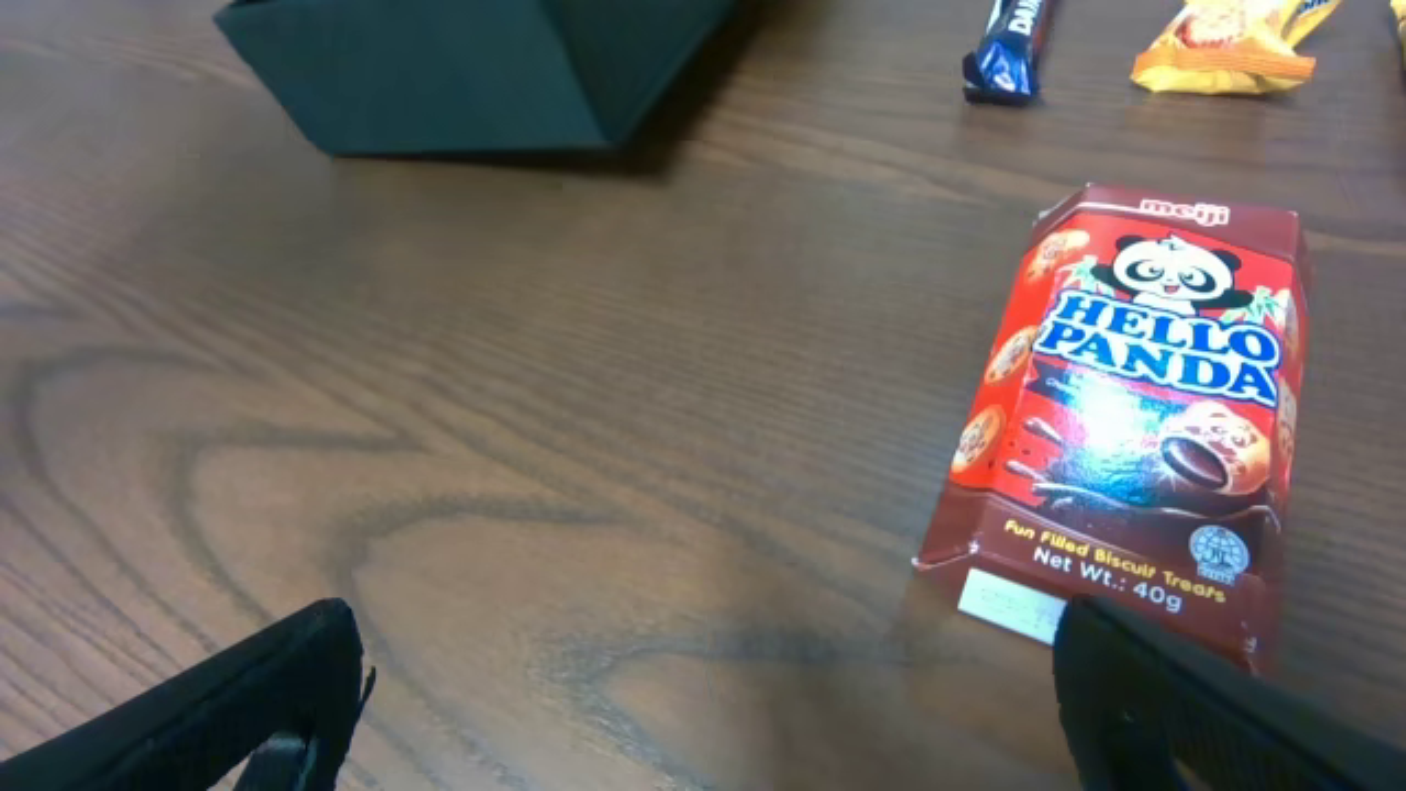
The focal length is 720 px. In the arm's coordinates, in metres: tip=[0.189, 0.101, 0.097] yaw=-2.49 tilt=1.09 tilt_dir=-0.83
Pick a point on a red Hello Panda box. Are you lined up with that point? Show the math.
Red Hello Panda box: at (1143, 418)
Where the gripper would land if lowered vertically: (769, 788)
Gap right in the image ≈ 0.101 m
Gap up in the image ≈ 0.073 m
Image right, in the arm's axes = (cos(yaw), sin(yaw)) = (cos(-2.49), sin(-2.49)) = (-0.795, -0.606)
Image up, in the arm's axes = (-sin(yaw), cos(yaw)) = (0.606, -0.795)
Move = gap right × image right + gap up × image up = 0.101 × (-0.795, -0.606) + 0.073 × (0.606, -0.795) = (-0.036, -0.119) m
New position = tip + move = (0.189, 0.101) + (-0.036, -0.119) = (0.153, -0.018) m
Length of the move = √((-0.036)² + (-0.119)²) = 0.124 m
Lined up (within 0.02 m)? 0.124 ≥ 0.02, so no
